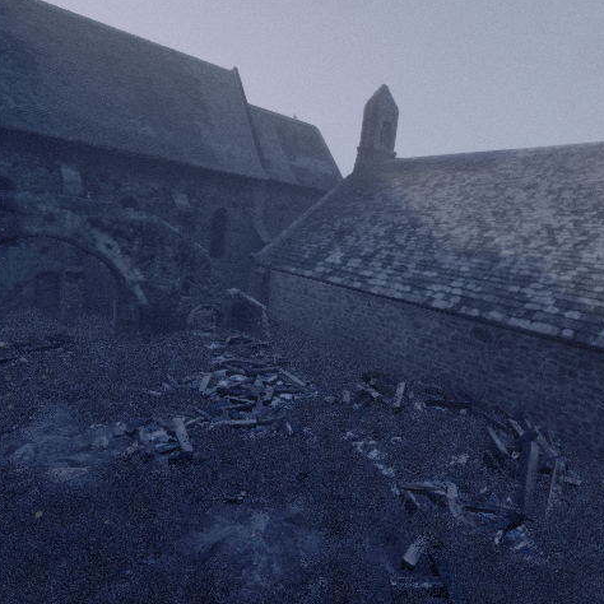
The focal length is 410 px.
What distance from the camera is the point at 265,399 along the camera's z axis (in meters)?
11.0

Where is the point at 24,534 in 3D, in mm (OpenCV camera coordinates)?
(-3619, 3055, 5698)

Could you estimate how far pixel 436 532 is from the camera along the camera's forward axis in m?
6.11

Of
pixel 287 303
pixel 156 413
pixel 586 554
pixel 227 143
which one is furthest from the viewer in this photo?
pixel 227 143

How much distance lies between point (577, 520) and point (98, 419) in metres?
9.53

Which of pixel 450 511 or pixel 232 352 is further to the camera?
pixel 232 352

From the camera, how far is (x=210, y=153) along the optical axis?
804 inches

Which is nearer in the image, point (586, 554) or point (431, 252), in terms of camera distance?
point (586, 554)

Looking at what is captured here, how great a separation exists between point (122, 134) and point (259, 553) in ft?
57.9

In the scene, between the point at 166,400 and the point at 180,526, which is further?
the point at 166,400

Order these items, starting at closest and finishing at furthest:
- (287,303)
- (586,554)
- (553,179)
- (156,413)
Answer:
(586,554)
(156,413)
(553,179)
(287,303)

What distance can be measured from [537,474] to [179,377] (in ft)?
29.9

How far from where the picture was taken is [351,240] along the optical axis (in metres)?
17.8

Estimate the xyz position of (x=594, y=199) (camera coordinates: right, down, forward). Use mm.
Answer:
(9301, -3265, 12233)

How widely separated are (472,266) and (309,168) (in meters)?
14.8

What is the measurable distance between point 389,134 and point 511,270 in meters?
13.9

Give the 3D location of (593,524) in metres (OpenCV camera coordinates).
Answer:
(4.96, 3.78, 6.61)

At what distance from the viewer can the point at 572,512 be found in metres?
6.84

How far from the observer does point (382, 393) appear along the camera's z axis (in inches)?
450

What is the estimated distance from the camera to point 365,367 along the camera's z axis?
45.1 ft

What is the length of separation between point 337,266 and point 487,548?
12.0 meters

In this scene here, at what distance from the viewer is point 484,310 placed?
1118 centimetres

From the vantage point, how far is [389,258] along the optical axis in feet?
50.5
